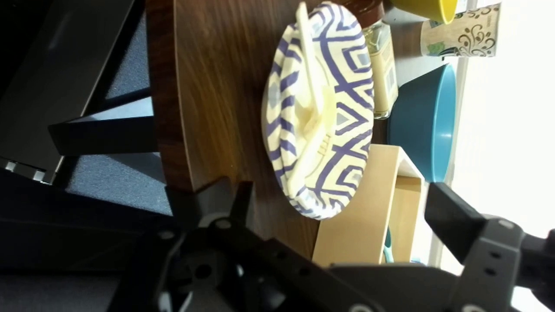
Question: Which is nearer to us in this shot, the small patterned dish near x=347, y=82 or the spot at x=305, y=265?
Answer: The spot at x=305, y=265.

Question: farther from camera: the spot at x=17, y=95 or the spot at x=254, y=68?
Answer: The spot at x=17, y=95.

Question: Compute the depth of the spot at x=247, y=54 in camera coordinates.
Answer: Approximately 20.0 cm.

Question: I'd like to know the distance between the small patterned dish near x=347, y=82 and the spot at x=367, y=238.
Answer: Approximately 13.5 cm.

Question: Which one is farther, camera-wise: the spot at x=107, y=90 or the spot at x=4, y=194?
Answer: The spot at x=4, y=194.

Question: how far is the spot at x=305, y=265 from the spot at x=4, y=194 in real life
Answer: Approximately 115.5 cm.

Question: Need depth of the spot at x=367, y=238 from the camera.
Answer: Approximately 27.6 cm.

